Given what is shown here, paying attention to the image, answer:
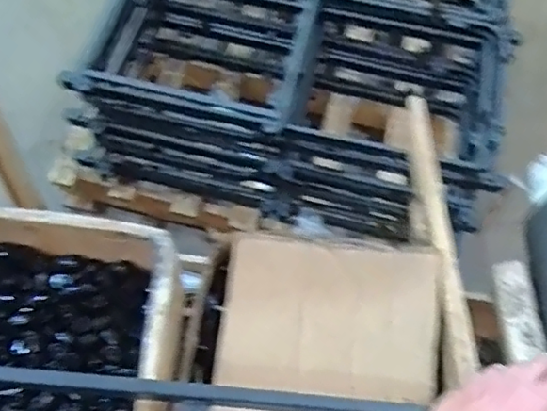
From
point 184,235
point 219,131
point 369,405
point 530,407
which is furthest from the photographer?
point 184,235

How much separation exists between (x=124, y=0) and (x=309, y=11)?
531 mm

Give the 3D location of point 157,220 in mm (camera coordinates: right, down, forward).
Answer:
(-332, 46, 1654)

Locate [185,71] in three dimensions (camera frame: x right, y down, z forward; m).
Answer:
(-0.296, -0.428, 1.997)

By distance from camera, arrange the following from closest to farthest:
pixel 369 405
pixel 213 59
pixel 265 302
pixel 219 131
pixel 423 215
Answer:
pixel 369 405 < pixel 265 302 < pixel 423 215 < pixel 219 131 < pixel 213 59

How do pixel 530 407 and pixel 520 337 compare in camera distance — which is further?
pixel 520 337

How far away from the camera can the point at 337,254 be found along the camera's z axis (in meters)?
0.698

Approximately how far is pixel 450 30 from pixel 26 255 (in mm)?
1385

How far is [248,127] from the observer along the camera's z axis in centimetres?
148.2

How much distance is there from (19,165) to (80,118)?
19.3 cm

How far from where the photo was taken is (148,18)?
1828 mm

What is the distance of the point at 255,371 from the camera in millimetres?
675

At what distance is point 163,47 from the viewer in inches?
74.21

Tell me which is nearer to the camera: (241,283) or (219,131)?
(241,283)

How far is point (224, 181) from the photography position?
1.628 m

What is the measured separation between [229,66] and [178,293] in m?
1.357

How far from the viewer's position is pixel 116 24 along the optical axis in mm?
1676

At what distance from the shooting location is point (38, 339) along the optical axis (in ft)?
2.265

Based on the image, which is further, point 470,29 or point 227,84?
point 227,84

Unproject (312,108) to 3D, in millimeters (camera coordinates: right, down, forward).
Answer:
(110, -277, 1822)

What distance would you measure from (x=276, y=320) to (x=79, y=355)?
25.5 cm

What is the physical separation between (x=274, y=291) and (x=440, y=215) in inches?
9.39

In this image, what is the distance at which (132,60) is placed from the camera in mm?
1920
